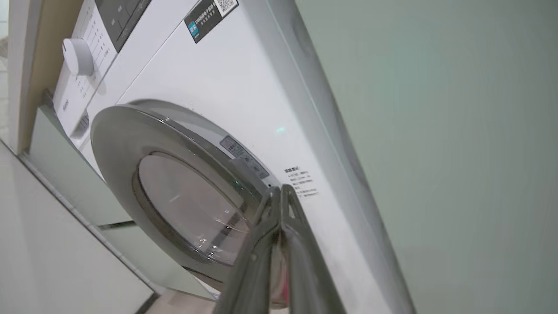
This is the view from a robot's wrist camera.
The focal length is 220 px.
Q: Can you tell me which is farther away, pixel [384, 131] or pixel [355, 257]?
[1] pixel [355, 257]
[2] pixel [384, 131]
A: [1]
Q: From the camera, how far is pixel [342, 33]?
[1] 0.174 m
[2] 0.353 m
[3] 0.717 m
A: [1]
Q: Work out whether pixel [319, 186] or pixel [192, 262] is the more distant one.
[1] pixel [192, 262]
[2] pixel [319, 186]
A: [1]
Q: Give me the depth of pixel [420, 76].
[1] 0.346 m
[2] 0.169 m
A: [2]
